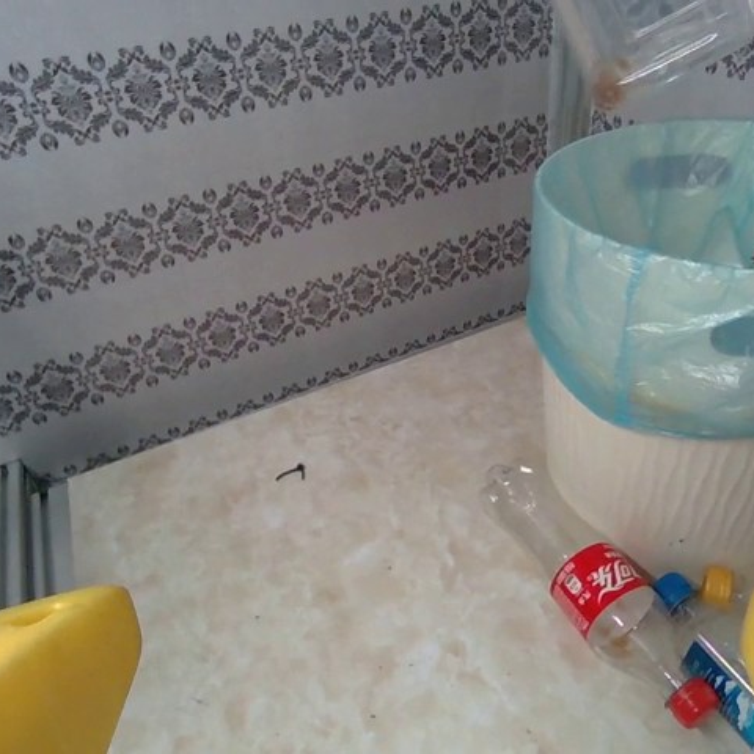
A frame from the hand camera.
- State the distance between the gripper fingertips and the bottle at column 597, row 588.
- ~15.0 in
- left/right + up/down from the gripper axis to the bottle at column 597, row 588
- right by 4.5 in and down by 9.8 in
